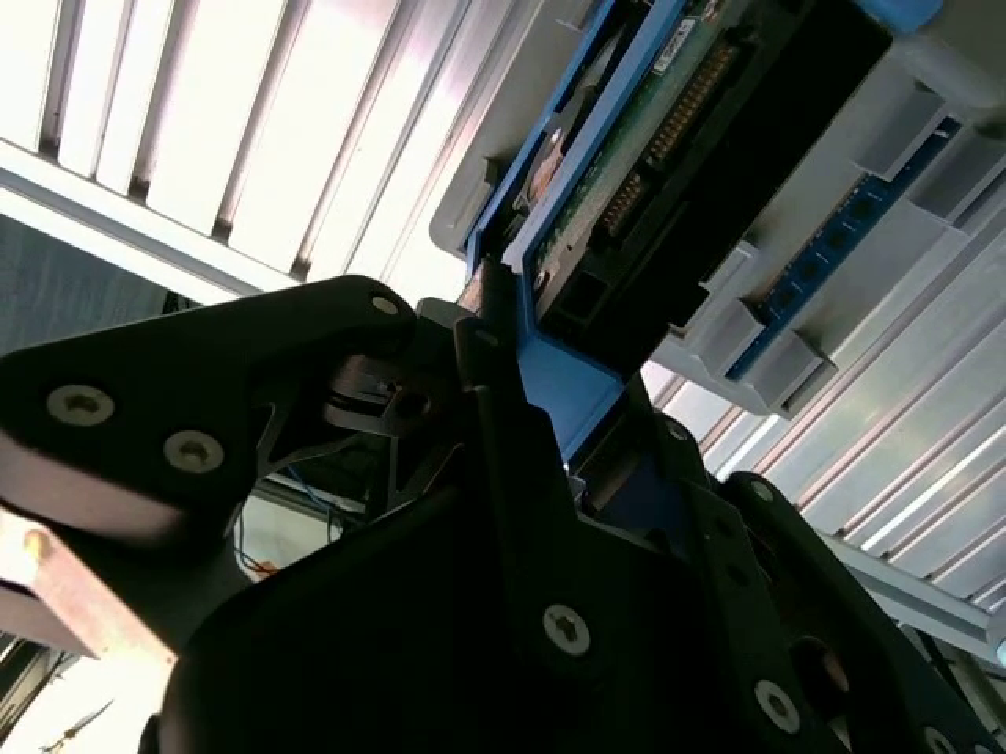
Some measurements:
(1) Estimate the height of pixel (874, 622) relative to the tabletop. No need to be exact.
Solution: 223mm
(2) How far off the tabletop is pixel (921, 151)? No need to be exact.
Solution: 29mm
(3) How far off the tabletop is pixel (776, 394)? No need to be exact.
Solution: 27mm
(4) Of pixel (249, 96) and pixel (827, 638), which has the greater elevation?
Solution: pixel (827, 638)
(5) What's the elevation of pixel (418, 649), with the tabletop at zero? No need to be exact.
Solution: 246mm
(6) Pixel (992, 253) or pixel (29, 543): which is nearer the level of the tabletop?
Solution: pixel (992, 253)
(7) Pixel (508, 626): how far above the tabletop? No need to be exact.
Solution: 245mm
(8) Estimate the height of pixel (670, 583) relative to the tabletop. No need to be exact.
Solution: 227mm
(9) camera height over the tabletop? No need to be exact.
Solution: 286mm
